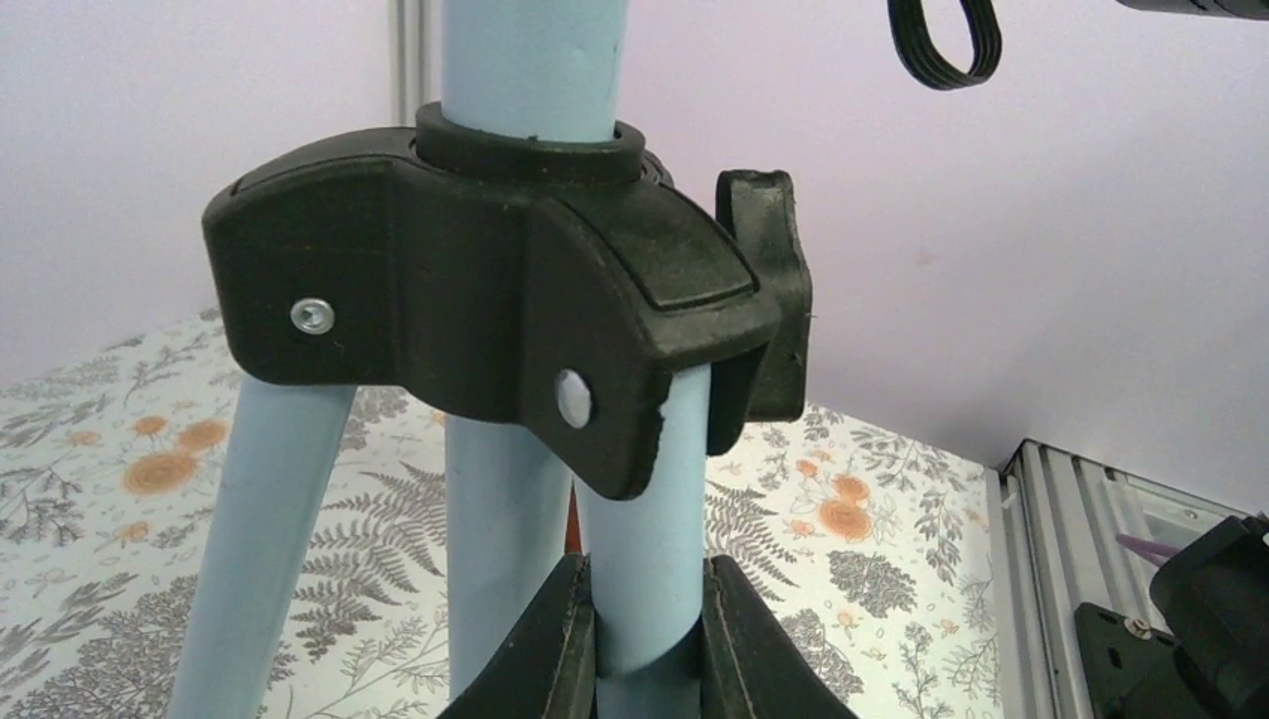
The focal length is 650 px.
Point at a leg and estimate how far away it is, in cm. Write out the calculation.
Location: (288, 420)
Endpoints: (209, 539), (301, 562)
Apparent span = √((301 - 209)² + (562 - 539)²) = 95 px
True span ≈ 1.4 cm
Distance = focal length × true span / apparent span = 650 × 1.4 / 95 = 9.6 cm
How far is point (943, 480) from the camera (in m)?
0.564
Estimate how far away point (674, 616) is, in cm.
7.4
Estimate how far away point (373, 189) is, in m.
0.084
